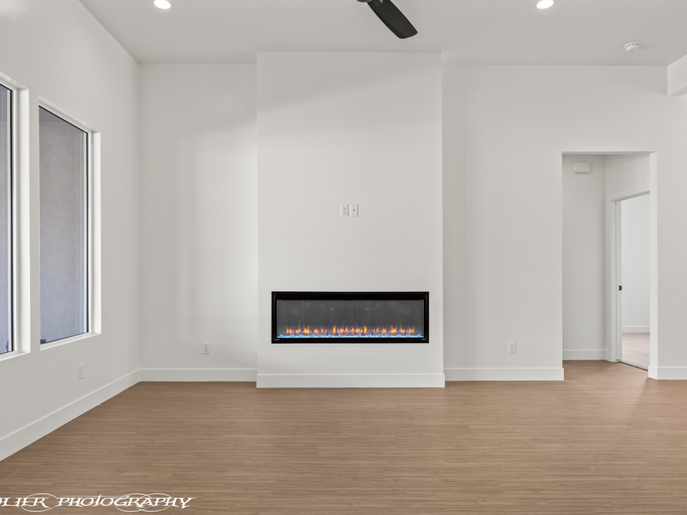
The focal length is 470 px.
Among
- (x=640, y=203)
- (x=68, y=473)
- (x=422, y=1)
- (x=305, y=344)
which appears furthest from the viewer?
(x=640, y=203)

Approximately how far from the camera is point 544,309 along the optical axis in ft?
15.1

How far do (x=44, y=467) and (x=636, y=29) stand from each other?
5234mm

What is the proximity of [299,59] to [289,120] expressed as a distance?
0.58m

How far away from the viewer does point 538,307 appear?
4596mm

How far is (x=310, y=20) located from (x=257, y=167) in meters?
1.34

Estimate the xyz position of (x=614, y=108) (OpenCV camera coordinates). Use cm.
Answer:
(268, -148, 465)

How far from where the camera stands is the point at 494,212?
462 centimetres

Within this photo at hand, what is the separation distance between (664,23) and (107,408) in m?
5.41

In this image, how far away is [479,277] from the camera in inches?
182

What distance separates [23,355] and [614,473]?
3413 mm

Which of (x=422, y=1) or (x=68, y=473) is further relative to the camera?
(x=422, y=1)

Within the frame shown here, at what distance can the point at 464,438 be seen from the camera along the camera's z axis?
9.76 ft

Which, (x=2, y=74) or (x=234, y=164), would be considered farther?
(x=234, y=164)

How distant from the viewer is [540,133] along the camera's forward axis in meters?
4.63

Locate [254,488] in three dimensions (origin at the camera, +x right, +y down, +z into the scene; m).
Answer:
(-0.43, 1.12, 2.30)

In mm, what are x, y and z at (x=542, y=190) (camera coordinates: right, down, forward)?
(1950, -658, 4615)

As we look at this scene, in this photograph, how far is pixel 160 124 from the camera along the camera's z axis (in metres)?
4.66

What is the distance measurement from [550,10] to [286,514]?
3898 millimetres

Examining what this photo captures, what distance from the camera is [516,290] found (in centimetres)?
461

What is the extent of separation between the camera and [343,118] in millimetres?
4379

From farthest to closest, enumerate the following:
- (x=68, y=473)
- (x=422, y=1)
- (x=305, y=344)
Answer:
(x=305, y=344) > (x=422, y=1) > (x=68, y=473)

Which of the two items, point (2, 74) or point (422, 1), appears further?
point (422, 1)
